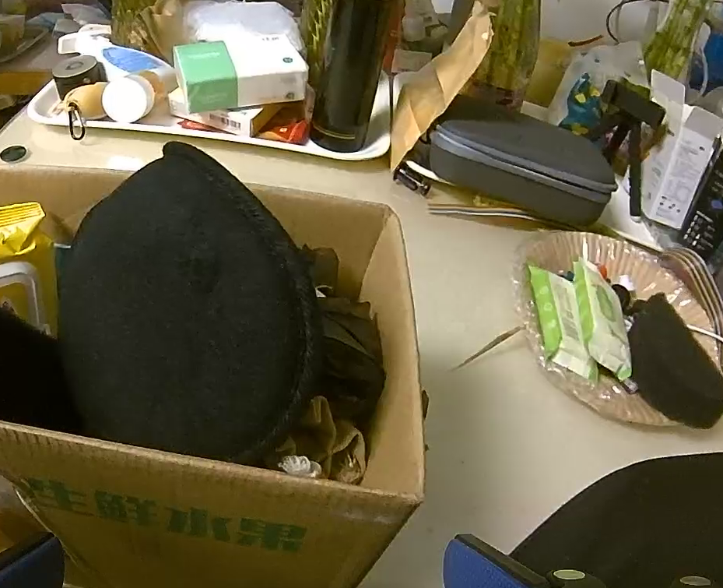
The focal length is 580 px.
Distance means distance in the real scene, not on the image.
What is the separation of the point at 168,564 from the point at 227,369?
0.348ft

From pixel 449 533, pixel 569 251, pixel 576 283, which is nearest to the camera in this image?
pixel 449 533

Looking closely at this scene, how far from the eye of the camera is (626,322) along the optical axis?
53.2 cm

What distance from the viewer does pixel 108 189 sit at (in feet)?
0.95

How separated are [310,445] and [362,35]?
477 millimetres

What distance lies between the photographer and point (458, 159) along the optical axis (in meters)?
0.59

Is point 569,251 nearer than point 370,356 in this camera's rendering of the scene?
No

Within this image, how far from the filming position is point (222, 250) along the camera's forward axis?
7.62 inches

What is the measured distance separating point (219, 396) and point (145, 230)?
0.07 metres

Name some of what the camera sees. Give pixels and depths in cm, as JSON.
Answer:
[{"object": "large round black cushion", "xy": [187, 301], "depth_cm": 19.7}, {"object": "cardboard box", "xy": [187, 519], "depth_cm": 19.6}, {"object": "grey case", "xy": [521, 169], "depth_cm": 58.1}, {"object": "white tray", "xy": [47, 110], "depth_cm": 62.2}, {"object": "woven plate", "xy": [607, 403], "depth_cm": 46.1}, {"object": "black flask", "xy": [358, 44], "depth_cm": 57.2}]

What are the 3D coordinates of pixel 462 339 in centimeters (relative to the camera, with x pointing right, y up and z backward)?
(8.6, -3.6, -49.0)

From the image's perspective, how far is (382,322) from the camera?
274 mm

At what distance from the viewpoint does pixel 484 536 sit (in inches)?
14.36

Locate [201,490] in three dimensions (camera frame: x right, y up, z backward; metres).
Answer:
(-0.053, -0.065, -0.182)

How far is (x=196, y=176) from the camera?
0.20 metres

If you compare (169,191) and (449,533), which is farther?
(449,533)

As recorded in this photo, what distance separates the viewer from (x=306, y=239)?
0.31 m

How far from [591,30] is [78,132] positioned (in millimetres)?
1033
